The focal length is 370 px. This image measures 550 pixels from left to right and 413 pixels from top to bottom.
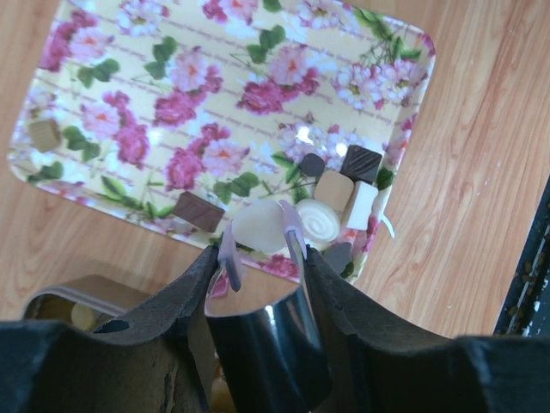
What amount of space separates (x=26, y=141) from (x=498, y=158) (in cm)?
38.0

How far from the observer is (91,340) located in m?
0.04

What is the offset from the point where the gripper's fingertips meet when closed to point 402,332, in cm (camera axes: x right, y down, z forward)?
(2.9, 0.5, -7.8)

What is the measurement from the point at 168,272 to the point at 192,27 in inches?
7.94

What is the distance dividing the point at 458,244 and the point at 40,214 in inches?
13.51

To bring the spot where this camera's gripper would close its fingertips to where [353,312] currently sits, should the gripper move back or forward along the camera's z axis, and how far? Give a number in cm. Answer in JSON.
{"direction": "back", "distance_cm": 6.4}

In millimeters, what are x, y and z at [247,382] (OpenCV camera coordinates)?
(-8, 50, 104)

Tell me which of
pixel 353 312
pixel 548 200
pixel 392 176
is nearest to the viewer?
pixel 353 312

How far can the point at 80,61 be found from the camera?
306 millimetres

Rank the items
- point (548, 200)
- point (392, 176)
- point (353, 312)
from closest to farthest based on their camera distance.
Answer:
point (353, 312) < point (392, 176) < point (548, 200)

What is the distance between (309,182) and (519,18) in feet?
0.70

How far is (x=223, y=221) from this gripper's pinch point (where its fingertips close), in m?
0.15

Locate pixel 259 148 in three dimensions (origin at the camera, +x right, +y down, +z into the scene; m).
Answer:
(-0.013, -0.046, 0.297)

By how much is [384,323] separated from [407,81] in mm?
265

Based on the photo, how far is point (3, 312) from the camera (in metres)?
0.30

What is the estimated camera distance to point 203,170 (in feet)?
0.98

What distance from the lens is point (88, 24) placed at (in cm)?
30.7

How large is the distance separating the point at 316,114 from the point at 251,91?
5.6cm

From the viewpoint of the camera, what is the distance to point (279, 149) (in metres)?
0.30

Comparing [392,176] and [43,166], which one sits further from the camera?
[43,166]

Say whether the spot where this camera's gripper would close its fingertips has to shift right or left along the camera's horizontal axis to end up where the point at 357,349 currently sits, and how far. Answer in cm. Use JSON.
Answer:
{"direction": "right", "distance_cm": 1.9}

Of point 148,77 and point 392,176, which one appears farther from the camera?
point 148,77

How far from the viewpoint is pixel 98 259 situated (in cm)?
30.4

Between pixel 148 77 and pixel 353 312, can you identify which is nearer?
pixel 353 312

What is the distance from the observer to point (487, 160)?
0.973 ft

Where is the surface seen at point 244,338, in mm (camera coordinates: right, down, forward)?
(-8, 36, 102)

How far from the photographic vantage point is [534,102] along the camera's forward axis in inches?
11.68
